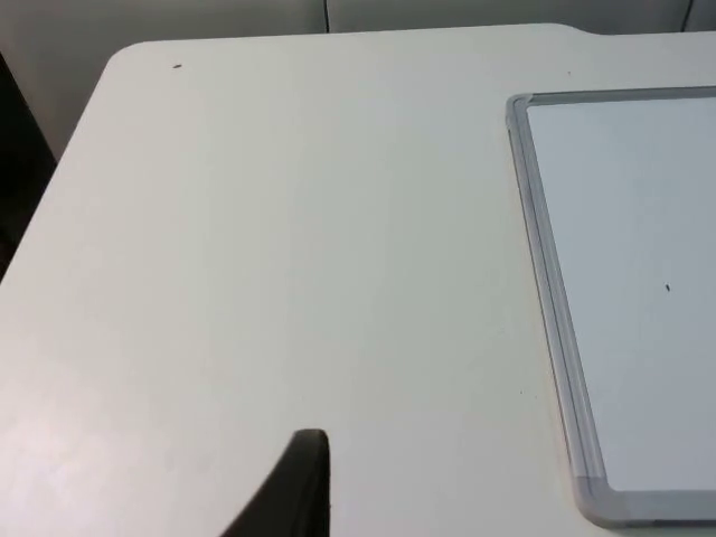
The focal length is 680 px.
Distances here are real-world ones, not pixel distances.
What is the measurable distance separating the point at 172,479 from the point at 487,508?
18.7 centimetres

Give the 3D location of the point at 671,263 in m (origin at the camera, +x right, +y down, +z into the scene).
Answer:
(0.220, -0.013, 0.492)

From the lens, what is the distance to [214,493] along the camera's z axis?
408mm

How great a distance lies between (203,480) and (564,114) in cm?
43.4

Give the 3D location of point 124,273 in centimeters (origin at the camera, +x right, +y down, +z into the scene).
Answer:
(-18.3, -0.6, 53.3)

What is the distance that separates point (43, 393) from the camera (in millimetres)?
463

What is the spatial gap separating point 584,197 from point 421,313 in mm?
170

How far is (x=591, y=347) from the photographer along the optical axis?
45.3 cm

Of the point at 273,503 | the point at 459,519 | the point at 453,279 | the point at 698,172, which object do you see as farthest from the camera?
the point at 698,172

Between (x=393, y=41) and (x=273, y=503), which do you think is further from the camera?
(x=393, y=41)

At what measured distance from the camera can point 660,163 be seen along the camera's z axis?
22.14 inches

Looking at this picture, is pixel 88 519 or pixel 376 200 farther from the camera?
pixel 376 200

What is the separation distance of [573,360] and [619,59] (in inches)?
14.58

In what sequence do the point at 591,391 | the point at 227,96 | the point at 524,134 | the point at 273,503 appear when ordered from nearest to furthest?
the point at 273,503, the point at 591,391, the point at 524,134, the point at 227,96

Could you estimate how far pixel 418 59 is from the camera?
2.309ft

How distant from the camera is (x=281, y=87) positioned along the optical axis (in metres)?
0.69

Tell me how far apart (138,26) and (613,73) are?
535 millimetres

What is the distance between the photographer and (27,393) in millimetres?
464

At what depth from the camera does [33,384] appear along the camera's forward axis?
1.537 ft

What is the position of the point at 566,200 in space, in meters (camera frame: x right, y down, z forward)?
(0.162, -0.064, 0.543)

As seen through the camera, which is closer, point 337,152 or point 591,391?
point 591,391

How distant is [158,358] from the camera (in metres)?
0.48
